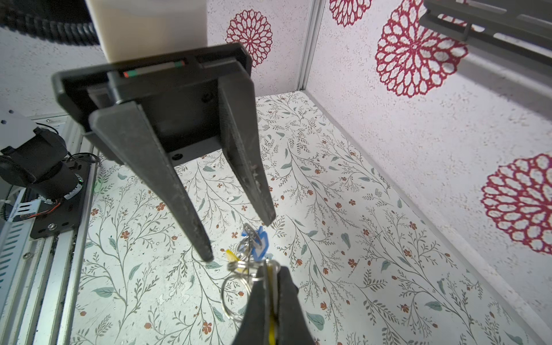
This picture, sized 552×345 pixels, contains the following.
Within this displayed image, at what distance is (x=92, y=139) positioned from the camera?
0.348 ft

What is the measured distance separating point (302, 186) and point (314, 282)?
8.26 inches

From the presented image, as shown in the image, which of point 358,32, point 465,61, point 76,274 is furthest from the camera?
point 358,32

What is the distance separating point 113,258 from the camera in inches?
13.98

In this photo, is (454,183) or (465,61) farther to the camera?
(454,183)

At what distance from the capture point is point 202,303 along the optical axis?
0.327 meters

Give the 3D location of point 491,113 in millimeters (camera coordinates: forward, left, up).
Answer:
(364, -410, 95)

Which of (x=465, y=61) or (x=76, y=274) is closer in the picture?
(x=76, y=274)

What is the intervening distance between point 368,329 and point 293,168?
351mm

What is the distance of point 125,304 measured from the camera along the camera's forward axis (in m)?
0.316

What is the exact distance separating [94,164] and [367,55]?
0.782m

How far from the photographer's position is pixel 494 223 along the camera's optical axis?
39.4 centimetres

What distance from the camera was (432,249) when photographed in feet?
1.413

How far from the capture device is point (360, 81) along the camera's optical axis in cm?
60.4

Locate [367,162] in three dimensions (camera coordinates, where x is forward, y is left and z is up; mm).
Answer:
(585, -282, 14)

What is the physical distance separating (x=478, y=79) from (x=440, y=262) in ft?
1.160

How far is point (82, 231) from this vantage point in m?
0.379
